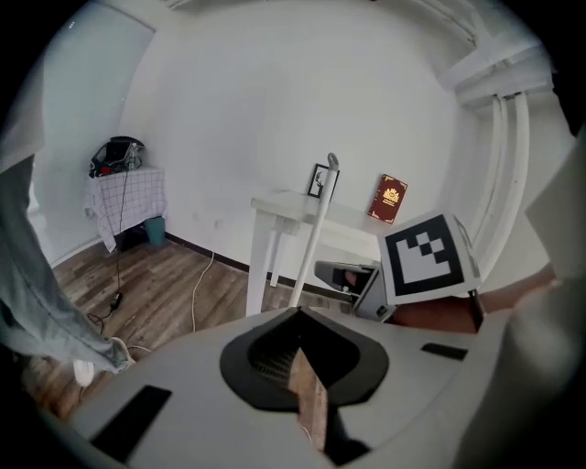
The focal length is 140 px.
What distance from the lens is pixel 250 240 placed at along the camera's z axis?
3.323 feet

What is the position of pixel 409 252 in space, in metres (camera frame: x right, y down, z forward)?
(0.091, 0.013, 0.090)

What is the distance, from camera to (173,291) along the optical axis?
73.0cm

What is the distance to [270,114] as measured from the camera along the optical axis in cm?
69.8

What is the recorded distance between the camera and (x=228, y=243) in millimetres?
1056

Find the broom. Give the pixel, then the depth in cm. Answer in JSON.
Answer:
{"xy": [315, 229], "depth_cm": 29.6}

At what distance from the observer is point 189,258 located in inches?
41.70

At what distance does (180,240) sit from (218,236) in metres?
0.52

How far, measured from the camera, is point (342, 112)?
63.5cm

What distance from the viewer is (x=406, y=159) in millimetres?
664

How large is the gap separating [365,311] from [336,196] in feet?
2.65

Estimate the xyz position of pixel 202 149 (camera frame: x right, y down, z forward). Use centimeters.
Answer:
(-69.1, -65.0, 83.6)

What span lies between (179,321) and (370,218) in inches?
47.39

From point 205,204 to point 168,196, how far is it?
51.7cm

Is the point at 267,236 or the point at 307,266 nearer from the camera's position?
the point at 307,266

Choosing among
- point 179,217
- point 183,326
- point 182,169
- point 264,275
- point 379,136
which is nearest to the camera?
point 264,275

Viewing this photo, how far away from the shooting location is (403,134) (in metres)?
0.61

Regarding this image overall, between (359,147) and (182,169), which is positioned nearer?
(359,147)
